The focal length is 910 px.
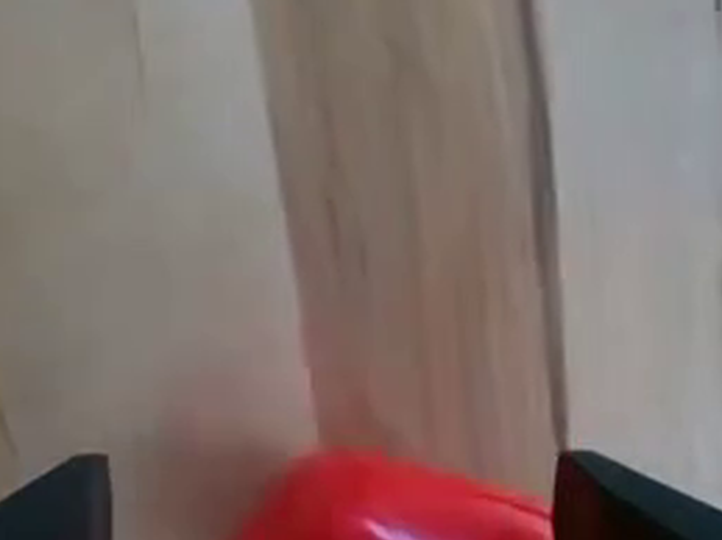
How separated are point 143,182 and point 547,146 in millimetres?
63

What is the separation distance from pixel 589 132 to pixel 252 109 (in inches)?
2.16

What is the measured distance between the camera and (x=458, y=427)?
15.0 centimetres

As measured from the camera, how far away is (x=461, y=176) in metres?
0.139

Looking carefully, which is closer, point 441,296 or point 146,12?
point 146,12

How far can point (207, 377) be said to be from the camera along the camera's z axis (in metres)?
0.130

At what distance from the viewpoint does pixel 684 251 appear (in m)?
0.160

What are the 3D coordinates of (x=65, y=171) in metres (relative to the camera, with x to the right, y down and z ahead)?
(-0.039, -0.013, 0.115)

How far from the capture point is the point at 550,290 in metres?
0.151

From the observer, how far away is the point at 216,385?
0.131m

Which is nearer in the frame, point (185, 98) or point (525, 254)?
point (185, 98)

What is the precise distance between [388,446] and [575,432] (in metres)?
0.036

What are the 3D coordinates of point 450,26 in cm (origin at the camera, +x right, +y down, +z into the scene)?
(1.2, -3.4, 13.3)

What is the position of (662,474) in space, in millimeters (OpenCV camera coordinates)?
(55, 38, 171)

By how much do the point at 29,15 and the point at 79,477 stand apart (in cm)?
5.7

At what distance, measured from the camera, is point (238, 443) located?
135 mm

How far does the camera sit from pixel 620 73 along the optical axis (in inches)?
5.77

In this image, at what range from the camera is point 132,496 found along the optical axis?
0.427 ft

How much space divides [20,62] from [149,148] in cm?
1.9

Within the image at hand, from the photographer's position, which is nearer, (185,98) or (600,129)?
(185,98)

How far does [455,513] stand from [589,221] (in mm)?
64
